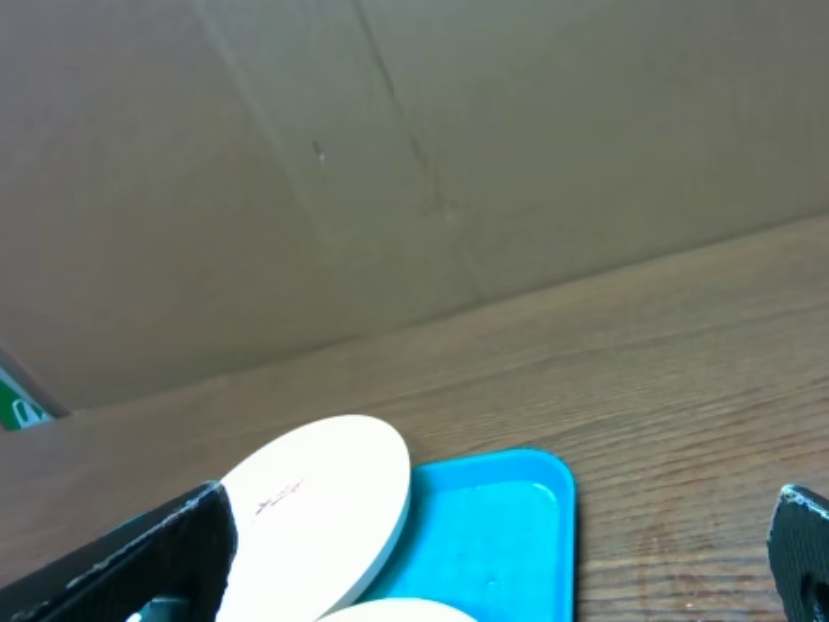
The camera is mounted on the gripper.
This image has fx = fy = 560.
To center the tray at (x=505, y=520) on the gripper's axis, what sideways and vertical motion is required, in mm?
Right: 2 mm; down: 192 mm.

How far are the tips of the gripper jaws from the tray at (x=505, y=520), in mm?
270 mm.

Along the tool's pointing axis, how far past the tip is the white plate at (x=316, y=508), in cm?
23.5 cm.

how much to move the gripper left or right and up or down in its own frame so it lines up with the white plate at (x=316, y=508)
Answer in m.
Left: 0.133 m; down: 0.228 m.

